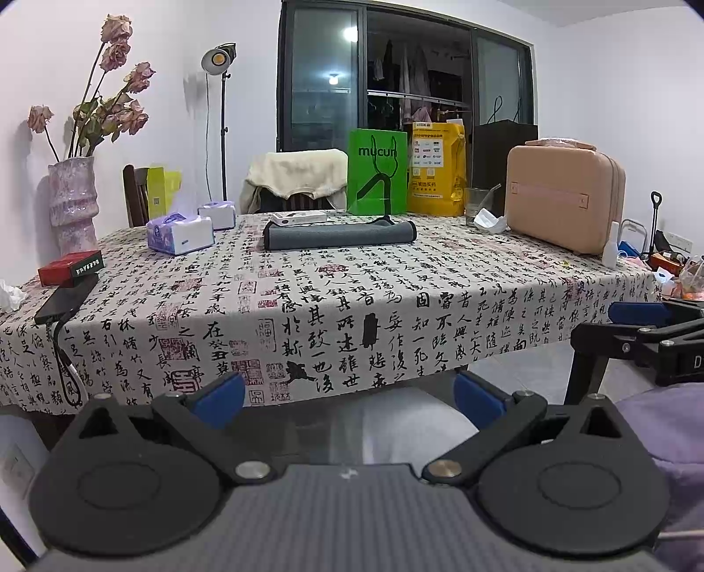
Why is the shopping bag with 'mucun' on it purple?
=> It isn't purple; it's green
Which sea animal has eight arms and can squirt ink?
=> An octopus
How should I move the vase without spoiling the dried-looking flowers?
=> Hold the vase itself, slowly and upright
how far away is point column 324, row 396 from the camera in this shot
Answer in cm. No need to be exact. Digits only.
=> 39
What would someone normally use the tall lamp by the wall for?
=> Lighting up the room
